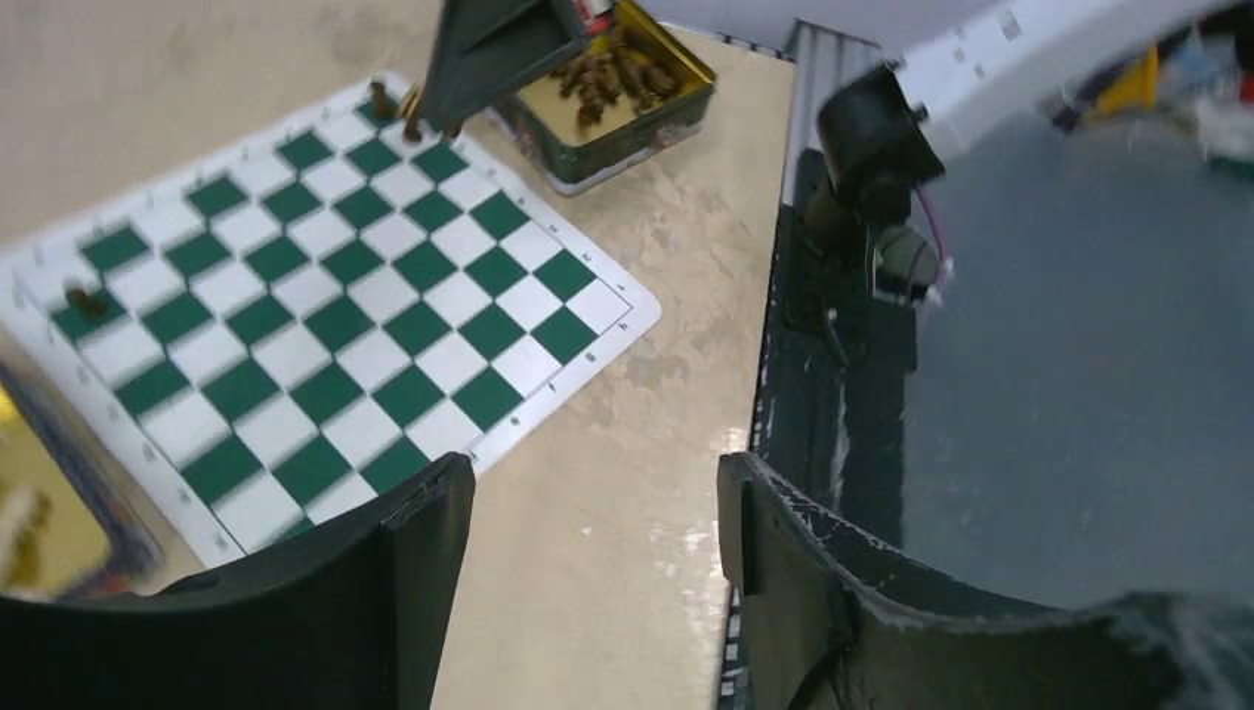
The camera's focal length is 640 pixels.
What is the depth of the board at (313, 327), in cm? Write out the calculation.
Real size ≈ 33.9 cm
Edge pixels: (94, 430), (556, 213)
Size in pixels = √((556 − 94)² + (430 − 213)²) = 510 px
Depth = focal length × real size ÷ size in pixels = 640 × 33.9 ÷ 510 = 42.5 cm
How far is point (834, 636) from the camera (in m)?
0.07
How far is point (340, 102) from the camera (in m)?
0.54
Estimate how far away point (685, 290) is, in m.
0.51
